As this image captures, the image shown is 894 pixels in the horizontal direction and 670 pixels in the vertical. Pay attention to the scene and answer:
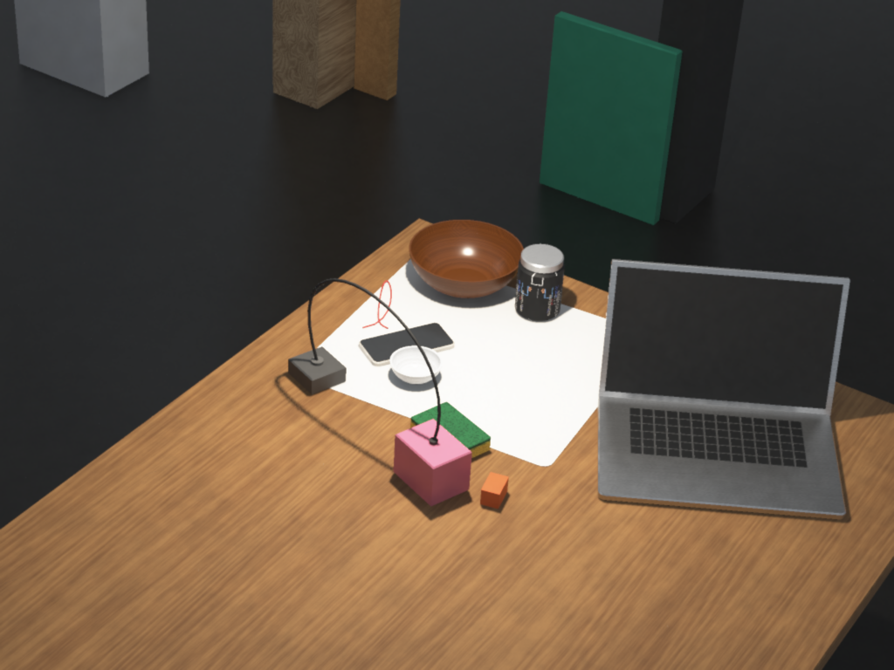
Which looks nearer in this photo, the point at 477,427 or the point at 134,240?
the point at 477,427

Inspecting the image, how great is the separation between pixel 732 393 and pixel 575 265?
76.56 inches

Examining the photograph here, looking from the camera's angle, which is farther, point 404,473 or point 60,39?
point 60,39

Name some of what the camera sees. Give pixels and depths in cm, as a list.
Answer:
- phone (401, 339): 302.6 cm

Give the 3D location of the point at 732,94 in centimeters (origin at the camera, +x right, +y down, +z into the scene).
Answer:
(85.6, -72.2, 565.4)

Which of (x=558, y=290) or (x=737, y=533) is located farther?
(x=558, y=290)

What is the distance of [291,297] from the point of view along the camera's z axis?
464.9 cm

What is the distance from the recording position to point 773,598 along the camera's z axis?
8.484 ft

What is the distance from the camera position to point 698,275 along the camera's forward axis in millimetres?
2853

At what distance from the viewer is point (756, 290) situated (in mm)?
2857

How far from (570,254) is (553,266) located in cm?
184.2

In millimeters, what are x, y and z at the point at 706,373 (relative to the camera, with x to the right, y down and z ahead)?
(400, 60, 2903)

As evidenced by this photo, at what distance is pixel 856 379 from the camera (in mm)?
4490

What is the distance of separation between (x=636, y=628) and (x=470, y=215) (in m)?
2.593

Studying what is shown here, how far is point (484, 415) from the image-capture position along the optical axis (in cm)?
288.7

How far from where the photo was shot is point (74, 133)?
17.250ft

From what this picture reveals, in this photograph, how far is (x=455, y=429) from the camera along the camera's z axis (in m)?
2.814

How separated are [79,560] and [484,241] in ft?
3.229
